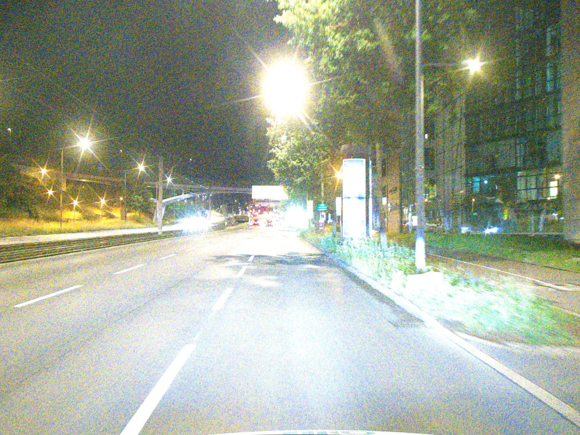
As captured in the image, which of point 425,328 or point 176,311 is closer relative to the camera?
point 425,328

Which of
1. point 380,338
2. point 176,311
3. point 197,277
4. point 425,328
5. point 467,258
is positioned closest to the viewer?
point 380,338

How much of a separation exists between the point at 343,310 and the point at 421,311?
1298 mm

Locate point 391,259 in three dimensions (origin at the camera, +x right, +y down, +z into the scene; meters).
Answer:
(2.96, 1.16, 17.01)

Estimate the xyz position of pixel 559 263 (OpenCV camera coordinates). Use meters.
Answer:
(8.13, 1.32, 17.56)

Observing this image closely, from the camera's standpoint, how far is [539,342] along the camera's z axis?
699 cm

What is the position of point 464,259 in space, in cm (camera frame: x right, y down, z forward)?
(621, 141, 2073)

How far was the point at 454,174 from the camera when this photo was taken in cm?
6096

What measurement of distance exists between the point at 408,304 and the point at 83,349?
5.80m

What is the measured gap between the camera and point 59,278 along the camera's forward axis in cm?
1382

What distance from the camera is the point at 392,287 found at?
12.5 metres

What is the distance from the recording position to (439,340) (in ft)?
24.6

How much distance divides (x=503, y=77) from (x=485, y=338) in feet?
40.9

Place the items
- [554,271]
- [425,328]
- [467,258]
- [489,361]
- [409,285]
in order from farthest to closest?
[467,258], [554,271], [409,285], [425,328], [489,361]

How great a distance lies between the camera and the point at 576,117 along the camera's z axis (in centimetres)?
2613

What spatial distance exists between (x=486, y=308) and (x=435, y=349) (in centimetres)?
213

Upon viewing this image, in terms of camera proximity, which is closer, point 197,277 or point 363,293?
point 363,293

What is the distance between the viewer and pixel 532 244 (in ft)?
76.2

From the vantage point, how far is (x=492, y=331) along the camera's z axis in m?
7.91

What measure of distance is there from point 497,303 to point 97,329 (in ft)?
18.4

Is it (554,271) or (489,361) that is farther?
(554,271)

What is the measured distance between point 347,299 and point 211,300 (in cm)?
259

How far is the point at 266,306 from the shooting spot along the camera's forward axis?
10.4 m
